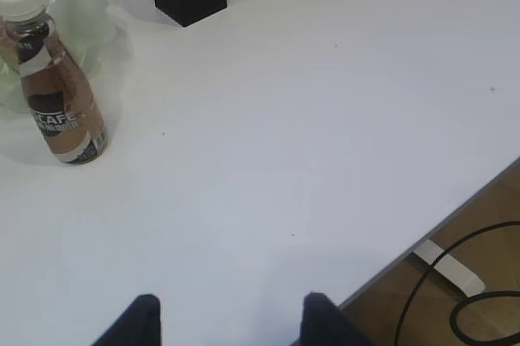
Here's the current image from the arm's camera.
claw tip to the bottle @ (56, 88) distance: 33 cm
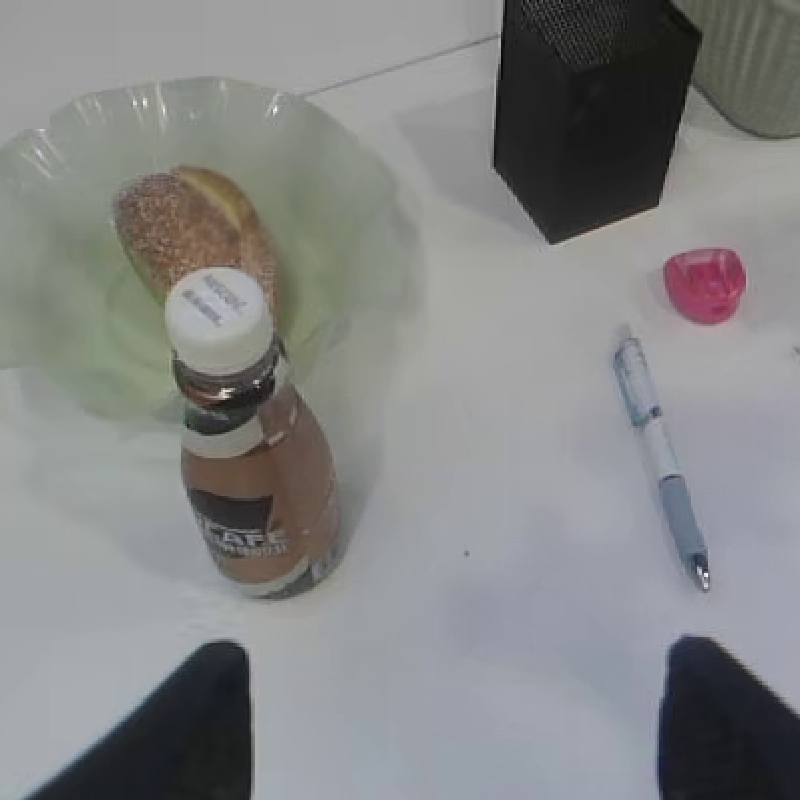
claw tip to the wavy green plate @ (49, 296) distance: 44 cm
